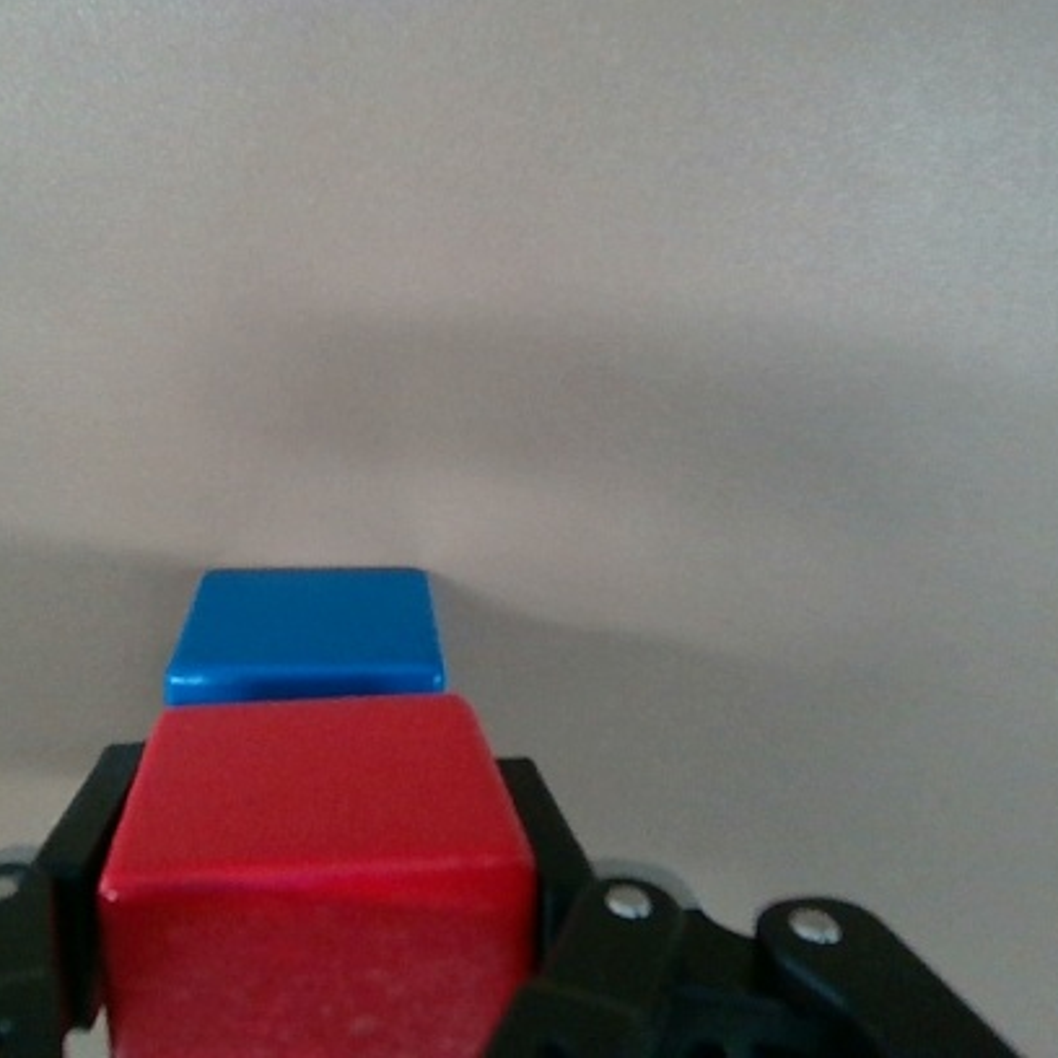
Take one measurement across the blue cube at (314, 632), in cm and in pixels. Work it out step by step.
Actual span ~ 4.8 cm
Endpoints: (179, 640), (436, 626)
Span in the image = sqrt((436 - 179)**2 + (640 - 626)**2) = 257 px
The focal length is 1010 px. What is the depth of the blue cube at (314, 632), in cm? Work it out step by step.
Distance = focal length * actual span / span in the image = 1010 * 4.8 / 257 = 18.9 cm
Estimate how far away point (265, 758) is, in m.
0.147
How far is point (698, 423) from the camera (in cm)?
21.5
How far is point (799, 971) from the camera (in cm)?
10.2
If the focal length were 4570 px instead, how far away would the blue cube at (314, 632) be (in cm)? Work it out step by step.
Distance = focal length * actual span / span in the image = 4570 * 4.8 / 257 = 85.4 cm
